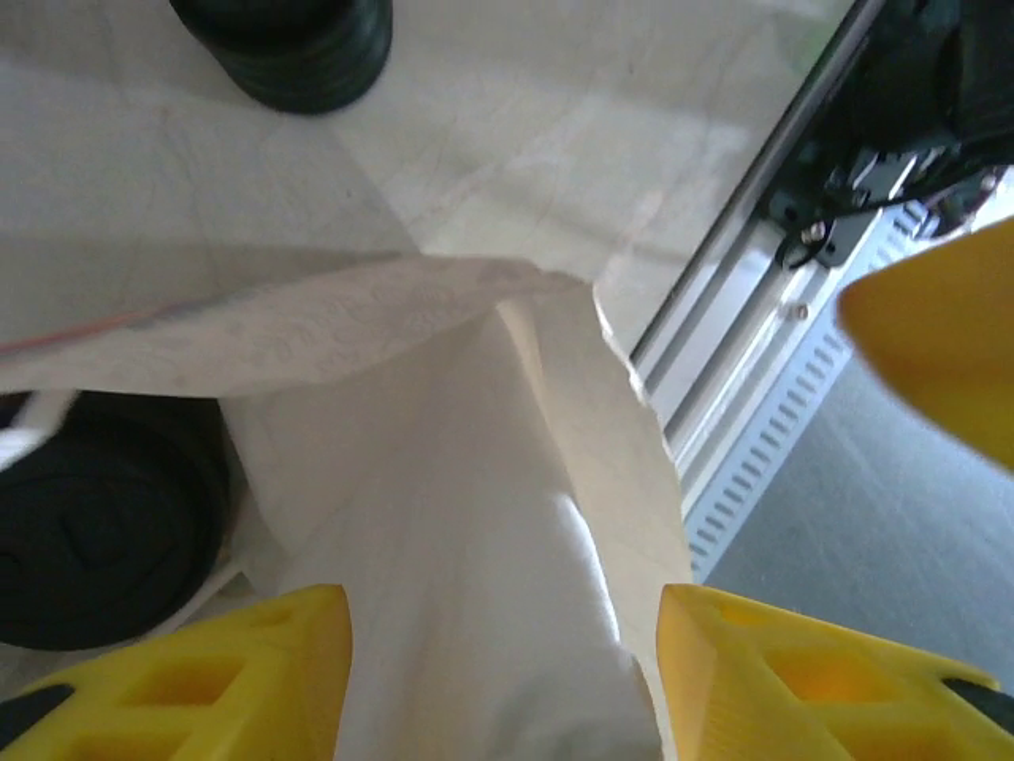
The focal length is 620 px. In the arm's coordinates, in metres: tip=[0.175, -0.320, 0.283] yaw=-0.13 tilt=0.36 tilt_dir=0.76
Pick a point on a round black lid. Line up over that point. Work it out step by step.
Round black lid: at (95, 525)
Going straight down, the gripper lands at: (389, 365)
Gap right in the image ≈ -0.102 m
Gap up in the image ≈ -0.027 m
Image right, in the arm's axes = (cos(yaw), sin(yaw)) = (cos(-0.13), sin(-0.13)) = (0.992, -0.130)
Image up, in the arm's axes = (-sin(yaw), cos(yaw)) = (0.130, 0.992)
Move = gap right × image right + gap up × image up = -0.102 × (0.992, -0.130) + (-0.027) × (0.130, 0.992) = (-0.105, -0.014) m
New position = tip + move = (0.175, -0.320) + (-0.105, -0.014) = (0.070, -0.334) m
Distance to move = √((-0.105)² + (-0.014)²) = 0.106 m
Lined up before moving (within 0.02 m)? 0.106 ≥ 0.02, so no
